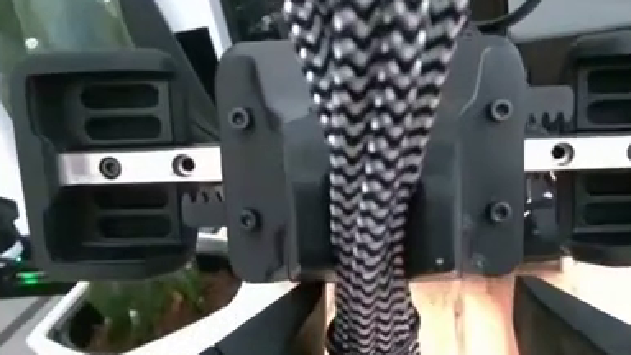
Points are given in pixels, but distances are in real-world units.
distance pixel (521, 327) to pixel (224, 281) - 28 cm.
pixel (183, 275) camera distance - 33 cm.
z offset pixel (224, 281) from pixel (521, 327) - 26 cm.
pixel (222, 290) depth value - 34 cm.
